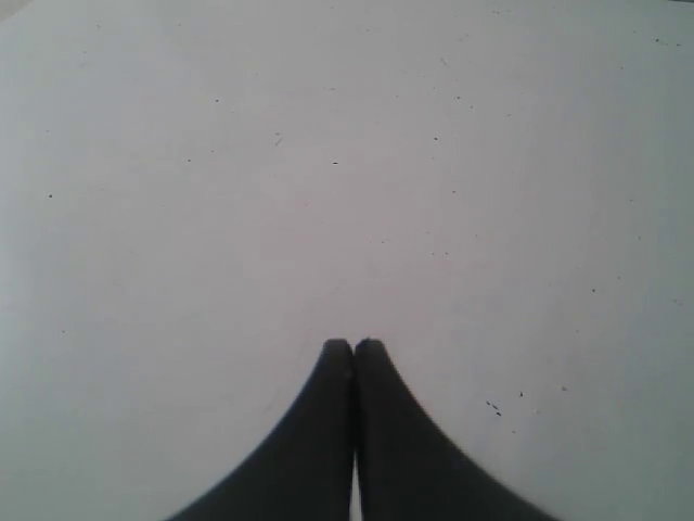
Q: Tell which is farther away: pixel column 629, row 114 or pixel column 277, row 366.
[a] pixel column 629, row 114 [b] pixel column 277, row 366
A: [a]
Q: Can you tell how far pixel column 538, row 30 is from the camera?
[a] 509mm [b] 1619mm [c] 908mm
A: [a]
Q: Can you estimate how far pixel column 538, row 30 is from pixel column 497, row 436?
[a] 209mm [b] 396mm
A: [b]
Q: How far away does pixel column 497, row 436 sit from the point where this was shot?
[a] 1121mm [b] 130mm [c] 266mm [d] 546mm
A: [c]
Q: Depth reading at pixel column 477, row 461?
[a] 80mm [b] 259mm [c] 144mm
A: [b]
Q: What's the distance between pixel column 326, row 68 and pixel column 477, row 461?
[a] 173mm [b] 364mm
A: [b]
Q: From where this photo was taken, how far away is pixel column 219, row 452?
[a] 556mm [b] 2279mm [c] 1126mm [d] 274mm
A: [d]
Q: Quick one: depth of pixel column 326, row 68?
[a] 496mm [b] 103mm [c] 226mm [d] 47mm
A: [a]
